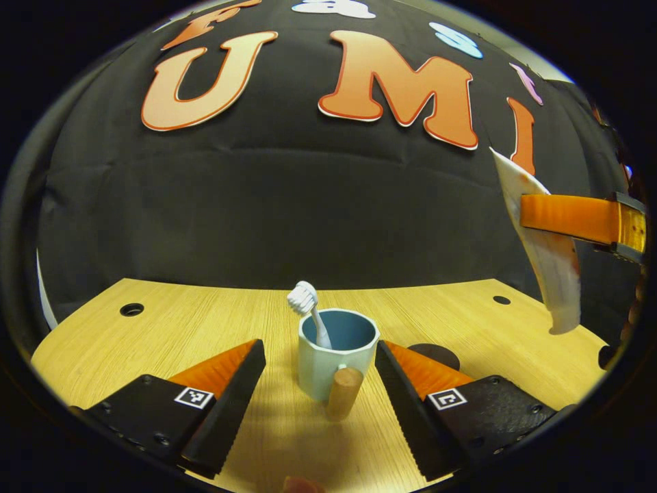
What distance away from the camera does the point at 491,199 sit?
17.95 inches

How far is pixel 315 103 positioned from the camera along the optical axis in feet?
1.104

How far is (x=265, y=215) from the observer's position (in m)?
0.412

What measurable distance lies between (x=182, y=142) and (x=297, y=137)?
23.8cm

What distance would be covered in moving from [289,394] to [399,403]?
0.172 m

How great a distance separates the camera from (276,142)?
1.180ft

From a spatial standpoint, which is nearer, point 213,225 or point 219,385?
point 219,385

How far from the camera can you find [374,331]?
198 mm

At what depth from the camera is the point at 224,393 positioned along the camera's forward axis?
71 millimetres

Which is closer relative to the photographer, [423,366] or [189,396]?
[189,396]

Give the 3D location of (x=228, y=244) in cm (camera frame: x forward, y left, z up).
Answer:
(42.2, 20.6, 0.6)

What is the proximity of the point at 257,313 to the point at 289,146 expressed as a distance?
359 millimetres

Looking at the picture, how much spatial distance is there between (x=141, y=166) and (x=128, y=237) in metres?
0.197

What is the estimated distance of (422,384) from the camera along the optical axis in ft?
0.267

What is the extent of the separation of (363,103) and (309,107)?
107 mm

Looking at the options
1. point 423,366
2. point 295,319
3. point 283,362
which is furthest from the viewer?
point 295,319

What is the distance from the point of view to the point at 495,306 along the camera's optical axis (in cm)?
41.3

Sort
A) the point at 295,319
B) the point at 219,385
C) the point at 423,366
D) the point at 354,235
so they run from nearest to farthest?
the point at 219,385, the point at 423,366, the point at 295,319, the point at 354,235

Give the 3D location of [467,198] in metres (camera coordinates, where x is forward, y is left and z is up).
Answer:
(0.460, -0.350, 0.138)

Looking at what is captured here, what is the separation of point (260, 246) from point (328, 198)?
177mm

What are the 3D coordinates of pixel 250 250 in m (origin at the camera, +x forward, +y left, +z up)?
(0.435, 0.163, -0.009)

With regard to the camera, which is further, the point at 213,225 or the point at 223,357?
the point at 213,225

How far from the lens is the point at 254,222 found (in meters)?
0.414
